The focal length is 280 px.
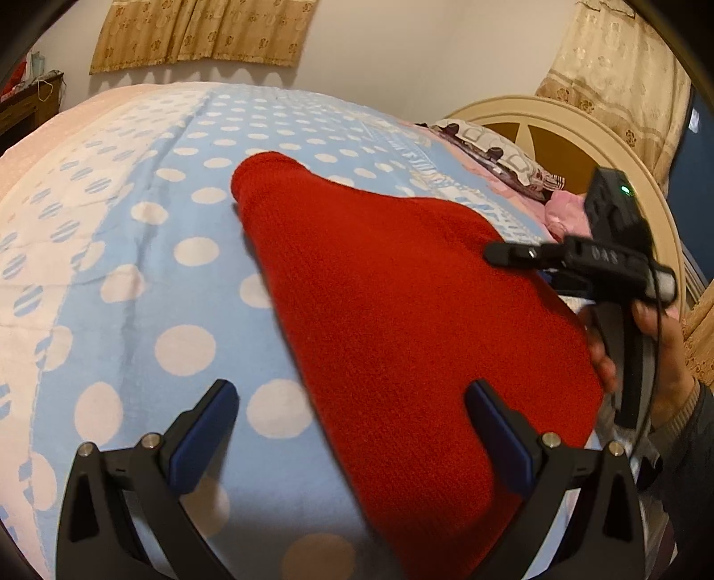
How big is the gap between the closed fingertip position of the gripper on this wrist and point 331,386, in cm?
2.7

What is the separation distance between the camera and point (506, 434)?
0.241 feet

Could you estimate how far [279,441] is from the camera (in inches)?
3.89

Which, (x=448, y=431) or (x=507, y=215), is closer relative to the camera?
(x=448, y=431)

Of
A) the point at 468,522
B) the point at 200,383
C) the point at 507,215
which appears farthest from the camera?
the point at 507,215

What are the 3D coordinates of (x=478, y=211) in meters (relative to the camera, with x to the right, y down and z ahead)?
(0.214, -0.155, 0.399)

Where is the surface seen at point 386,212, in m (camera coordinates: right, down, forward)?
(0.027, -0.067, 0.192)

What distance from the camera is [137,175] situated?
184 mm

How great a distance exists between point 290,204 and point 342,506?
161 millimetres

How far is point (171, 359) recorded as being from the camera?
10.2cm

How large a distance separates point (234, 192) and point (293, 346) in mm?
137

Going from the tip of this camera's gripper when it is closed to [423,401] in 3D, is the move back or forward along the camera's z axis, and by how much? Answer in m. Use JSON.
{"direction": "back", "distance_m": 0.032}

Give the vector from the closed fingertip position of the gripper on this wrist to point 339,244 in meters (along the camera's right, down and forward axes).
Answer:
(-0.005, -0.066, 0.009)

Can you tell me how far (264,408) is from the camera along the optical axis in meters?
0.106

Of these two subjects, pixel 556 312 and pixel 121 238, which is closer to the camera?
pixel 121 238

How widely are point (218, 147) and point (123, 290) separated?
0.242 m

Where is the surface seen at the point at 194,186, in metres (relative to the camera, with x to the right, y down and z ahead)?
(-0.137, -0.104, 0.196)

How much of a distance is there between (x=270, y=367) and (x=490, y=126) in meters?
1.578

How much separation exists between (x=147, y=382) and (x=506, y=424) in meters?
0.142

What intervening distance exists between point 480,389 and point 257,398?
0.093 metres

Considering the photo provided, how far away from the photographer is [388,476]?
0.277 feet

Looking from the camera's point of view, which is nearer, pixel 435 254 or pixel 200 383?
pixel 200 383

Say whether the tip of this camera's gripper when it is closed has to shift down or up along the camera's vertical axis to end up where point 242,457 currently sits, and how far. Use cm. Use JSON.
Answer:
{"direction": "down", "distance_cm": 2.5}

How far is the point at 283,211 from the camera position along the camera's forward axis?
15.1cm

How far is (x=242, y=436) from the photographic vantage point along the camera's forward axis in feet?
0.310

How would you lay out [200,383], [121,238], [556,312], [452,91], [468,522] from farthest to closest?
[452,91] → [556,312] → [121,238] → [200,383] → [468,522]

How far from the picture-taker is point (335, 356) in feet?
0.355
